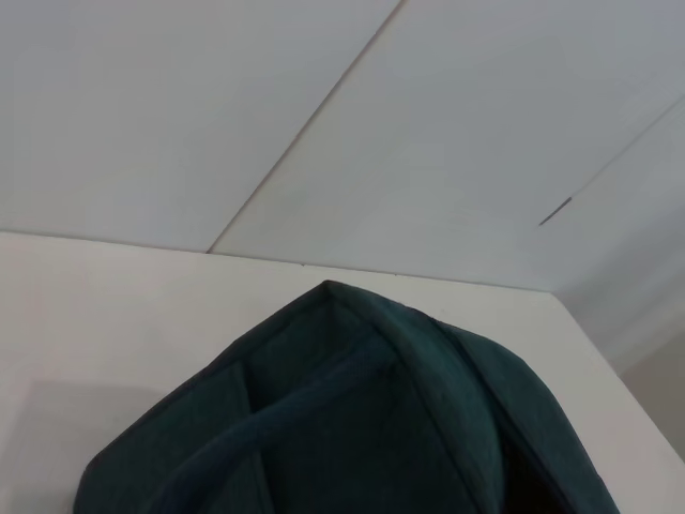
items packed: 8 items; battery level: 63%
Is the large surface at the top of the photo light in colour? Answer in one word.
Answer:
Yes
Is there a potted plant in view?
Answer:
No, there is no potted plant in view.
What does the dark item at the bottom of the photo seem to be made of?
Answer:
Fabric
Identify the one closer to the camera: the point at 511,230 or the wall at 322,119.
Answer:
the wall at 322,119
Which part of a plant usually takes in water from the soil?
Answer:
The roots
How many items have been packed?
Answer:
8 items have been packed.
